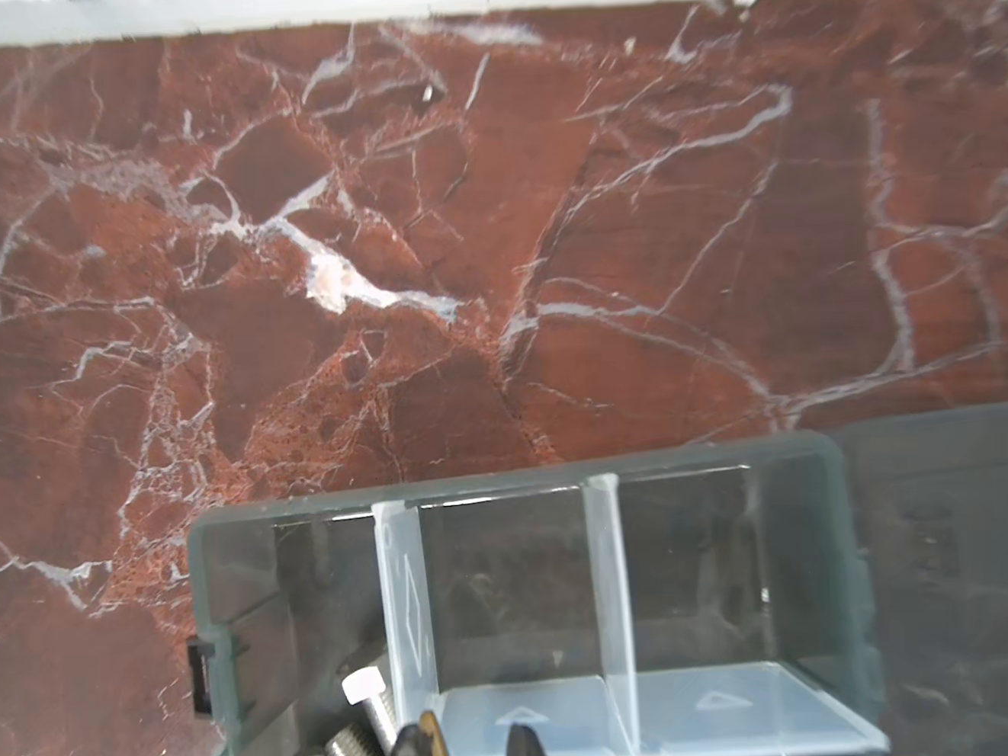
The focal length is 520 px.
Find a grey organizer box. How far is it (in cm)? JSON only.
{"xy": [537, 592], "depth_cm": 19.7}
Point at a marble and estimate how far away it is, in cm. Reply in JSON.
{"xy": [136, 284], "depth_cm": 22.0}
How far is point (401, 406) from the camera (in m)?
0.21
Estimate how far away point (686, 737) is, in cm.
14.3
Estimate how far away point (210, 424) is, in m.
0.21
